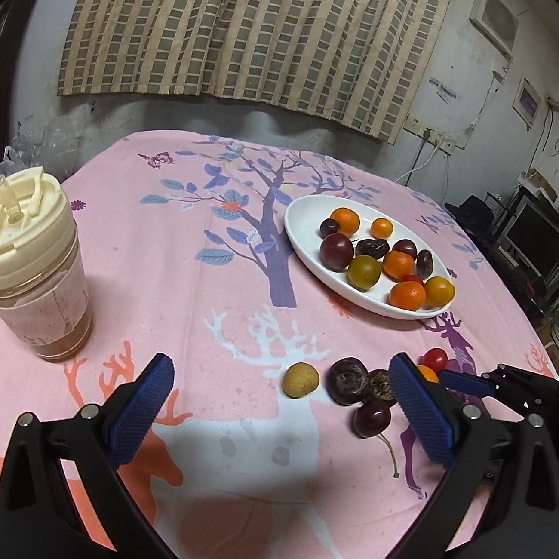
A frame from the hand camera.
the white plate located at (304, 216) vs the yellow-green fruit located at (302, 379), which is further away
white plate
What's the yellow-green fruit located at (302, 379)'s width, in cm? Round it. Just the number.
3
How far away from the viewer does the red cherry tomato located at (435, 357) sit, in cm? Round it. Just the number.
22
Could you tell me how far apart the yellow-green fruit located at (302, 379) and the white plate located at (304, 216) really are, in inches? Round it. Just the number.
10
